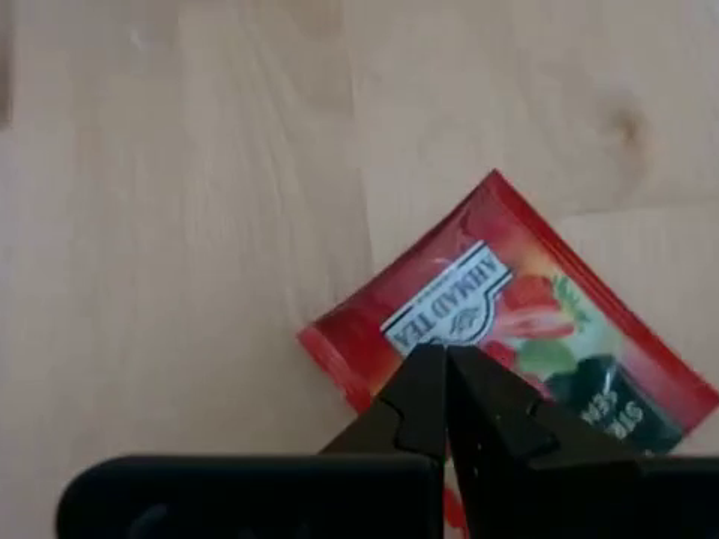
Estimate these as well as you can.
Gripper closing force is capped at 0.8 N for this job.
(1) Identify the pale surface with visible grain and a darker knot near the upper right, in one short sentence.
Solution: It is a light wooden surface, such as a tabletop.
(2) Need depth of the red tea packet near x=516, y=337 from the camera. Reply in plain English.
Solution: The red tea packet near x=516, y=337 is at a depth of 10.6 centimeters.
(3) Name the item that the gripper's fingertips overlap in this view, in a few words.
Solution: A red Ahmad Tea packet
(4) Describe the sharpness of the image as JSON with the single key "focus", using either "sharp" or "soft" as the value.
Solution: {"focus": "soft"}
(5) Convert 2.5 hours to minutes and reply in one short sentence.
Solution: 2.5 hours is 150 minutes.
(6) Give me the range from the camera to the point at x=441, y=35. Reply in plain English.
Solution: The camera sees the point at x=441, y=35 at a depth of 13.3 centimeters.
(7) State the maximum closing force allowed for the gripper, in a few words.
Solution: 0.8 N
